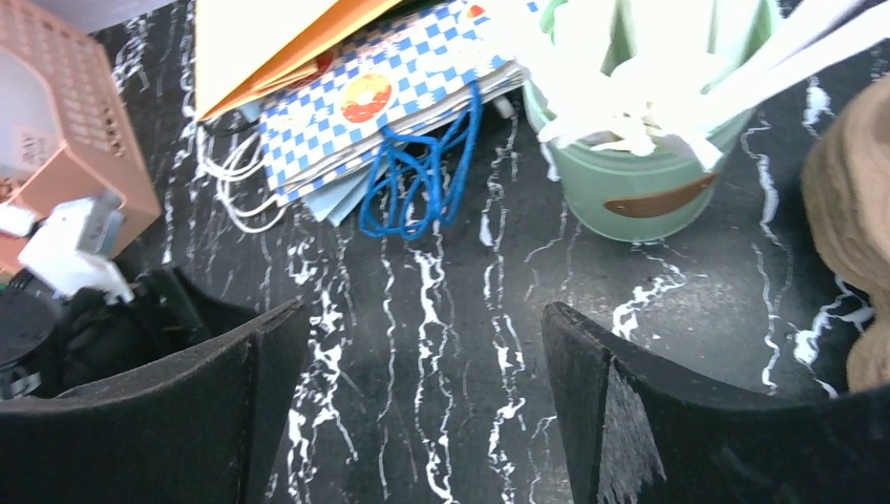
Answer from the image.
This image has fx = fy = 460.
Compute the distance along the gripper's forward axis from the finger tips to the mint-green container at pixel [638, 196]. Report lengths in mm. 91
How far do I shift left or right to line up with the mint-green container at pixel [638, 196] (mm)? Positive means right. 109
